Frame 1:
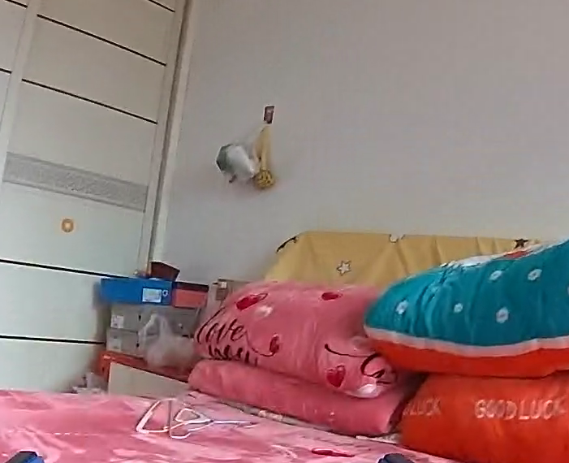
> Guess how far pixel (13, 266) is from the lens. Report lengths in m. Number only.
2.37
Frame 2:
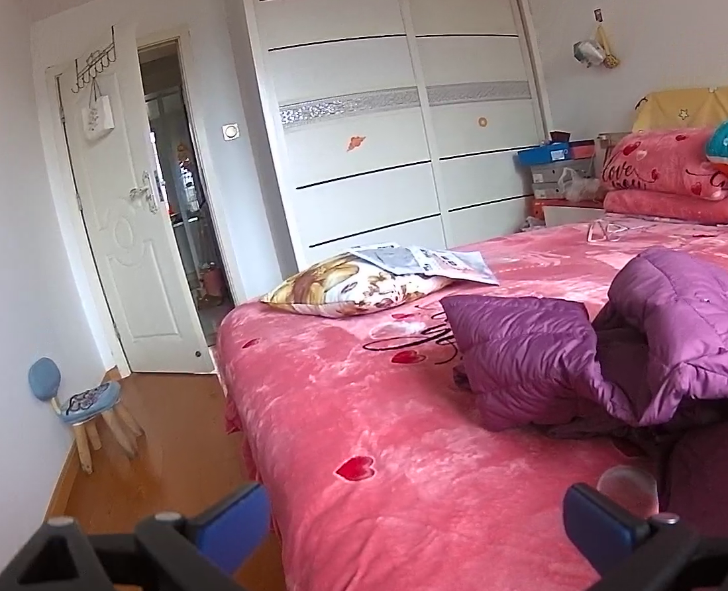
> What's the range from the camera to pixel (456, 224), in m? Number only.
2.61
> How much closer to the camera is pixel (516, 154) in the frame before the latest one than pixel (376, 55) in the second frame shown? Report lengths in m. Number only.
0.88
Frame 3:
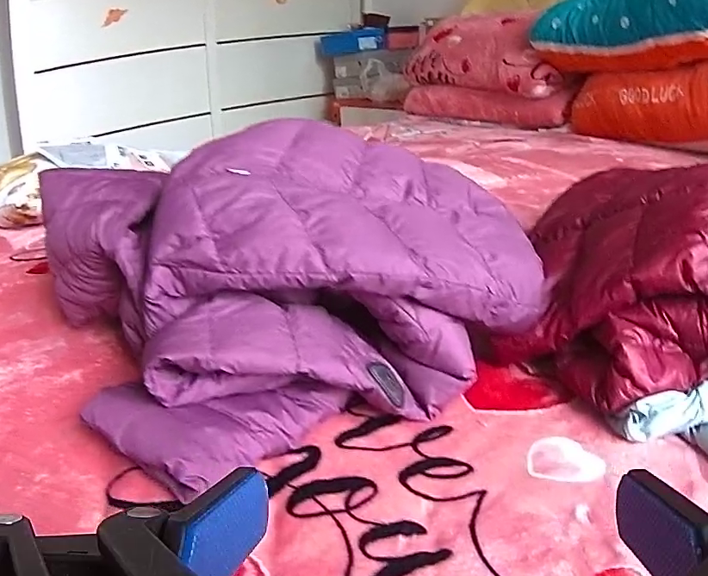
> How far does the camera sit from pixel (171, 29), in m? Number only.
2.74
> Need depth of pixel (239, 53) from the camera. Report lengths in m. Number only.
2.95
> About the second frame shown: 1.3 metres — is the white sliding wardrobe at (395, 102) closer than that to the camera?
no
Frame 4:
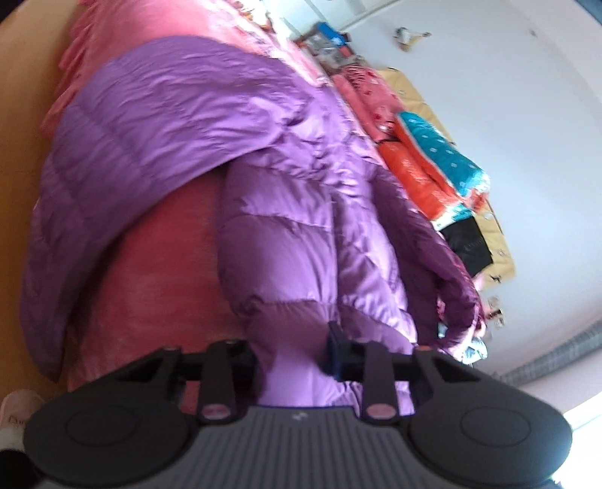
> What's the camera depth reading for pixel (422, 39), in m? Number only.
1.68
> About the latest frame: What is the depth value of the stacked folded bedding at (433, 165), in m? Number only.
1.28
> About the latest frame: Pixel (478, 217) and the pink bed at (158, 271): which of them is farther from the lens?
pixel (478, 217)
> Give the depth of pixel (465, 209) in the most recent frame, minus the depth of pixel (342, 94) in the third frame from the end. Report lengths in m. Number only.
-0.90
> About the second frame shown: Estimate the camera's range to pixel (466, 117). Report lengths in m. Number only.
2.54
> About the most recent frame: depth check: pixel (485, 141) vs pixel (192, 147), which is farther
pixel (485, 141)
